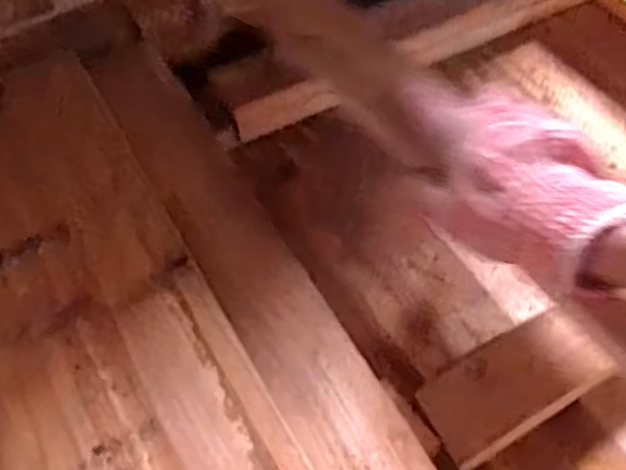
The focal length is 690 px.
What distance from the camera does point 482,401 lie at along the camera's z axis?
374 millimetres

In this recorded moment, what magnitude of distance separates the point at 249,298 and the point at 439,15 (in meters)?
0.30

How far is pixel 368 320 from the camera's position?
465mm

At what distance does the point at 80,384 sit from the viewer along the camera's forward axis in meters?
0.40

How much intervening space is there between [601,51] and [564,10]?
54mm

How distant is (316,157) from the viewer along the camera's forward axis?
22.36 inches

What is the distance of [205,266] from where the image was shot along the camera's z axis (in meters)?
0.43

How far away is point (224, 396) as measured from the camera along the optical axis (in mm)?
370

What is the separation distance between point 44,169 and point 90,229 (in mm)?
63

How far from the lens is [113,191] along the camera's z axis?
474mm

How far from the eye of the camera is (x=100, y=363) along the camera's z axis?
401mm

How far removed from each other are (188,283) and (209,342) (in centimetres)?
4.4

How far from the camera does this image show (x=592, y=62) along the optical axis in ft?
1.88

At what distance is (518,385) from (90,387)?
0.23 m

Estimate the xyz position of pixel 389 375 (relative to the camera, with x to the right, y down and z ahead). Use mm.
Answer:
(50, 90, 437)

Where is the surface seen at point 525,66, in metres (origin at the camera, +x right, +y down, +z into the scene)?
(0.185, -0.147, 0.579)

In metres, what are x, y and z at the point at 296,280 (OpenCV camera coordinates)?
(-0.006, 0.028, 0.425)
